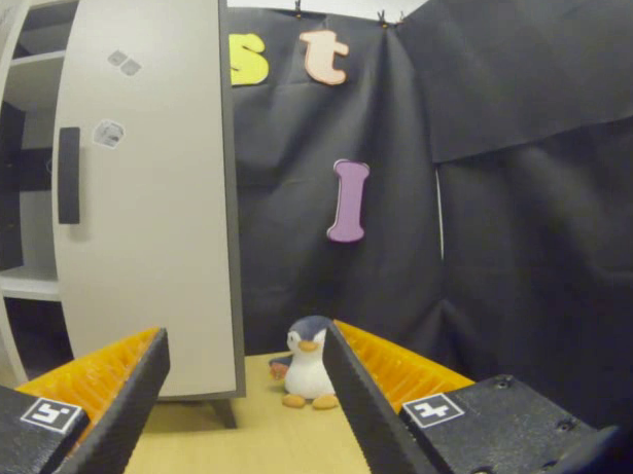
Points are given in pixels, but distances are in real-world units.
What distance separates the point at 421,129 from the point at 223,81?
2.821 ft

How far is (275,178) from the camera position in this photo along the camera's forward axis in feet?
3.334

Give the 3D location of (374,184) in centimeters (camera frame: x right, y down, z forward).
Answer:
(20.1, -19.6, 110.0)

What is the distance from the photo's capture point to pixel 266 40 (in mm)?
970

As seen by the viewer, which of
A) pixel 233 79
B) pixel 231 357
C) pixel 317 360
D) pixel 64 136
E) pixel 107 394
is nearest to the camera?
pixel 107 394

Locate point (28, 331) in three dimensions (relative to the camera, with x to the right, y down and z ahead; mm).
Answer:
(-712, 319, 578)

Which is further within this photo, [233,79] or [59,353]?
[233,79]

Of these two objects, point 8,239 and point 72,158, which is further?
point 8,239

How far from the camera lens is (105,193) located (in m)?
0.380

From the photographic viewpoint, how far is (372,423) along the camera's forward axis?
0.092 meters

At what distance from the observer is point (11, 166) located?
49.9cm

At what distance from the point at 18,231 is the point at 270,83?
92.7 cm

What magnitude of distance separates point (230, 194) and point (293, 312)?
739 mm

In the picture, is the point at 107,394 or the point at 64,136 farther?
the point at 64,136

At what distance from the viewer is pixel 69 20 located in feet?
1.229

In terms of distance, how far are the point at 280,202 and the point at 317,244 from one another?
0.198m

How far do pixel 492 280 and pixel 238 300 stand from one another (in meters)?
0.851

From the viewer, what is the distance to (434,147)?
110.3 cm

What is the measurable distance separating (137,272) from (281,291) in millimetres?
696

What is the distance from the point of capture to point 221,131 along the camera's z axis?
0.442 m

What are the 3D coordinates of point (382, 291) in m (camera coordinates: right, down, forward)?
(0.239, 0.219, 1.141)

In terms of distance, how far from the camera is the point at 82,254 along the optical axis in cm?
37.4

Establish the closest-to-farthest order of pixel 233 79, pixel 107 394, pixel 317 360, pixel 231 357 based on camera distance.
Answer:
pixel 107 394 < pixel 231 357 < pixel 317 360 < pixel 233 79
